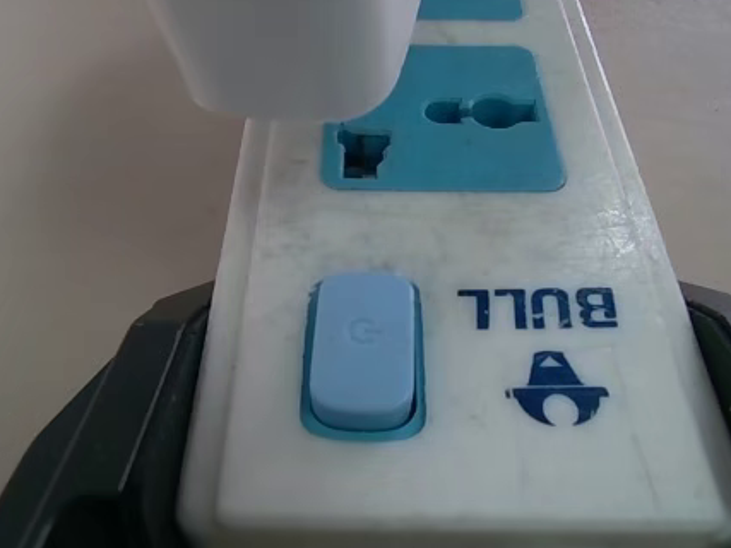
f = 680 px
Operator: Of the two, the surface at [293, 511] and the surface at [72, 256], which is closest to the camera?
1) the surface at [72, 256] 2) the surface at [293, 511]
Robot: 2
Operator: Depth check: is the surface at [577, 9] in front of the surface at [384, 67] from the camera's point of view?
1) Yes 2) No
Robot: 2
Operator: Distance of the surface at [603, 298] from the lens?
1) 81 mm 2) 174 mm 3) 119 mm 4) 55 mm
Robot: 1
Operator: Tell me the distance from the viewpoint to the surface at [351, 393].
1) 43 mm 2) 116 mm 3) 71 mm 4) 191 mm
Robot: 3
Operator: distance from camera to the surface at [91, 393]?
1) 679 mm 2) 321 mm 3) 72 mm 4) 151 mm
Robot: 3
